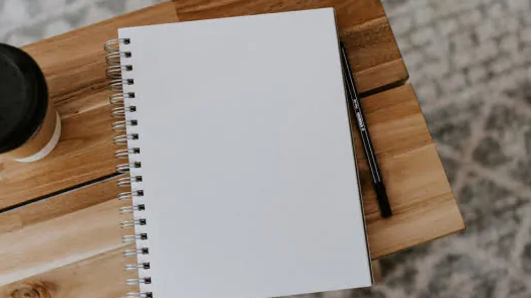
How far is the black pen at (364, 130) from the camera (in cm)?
65.7
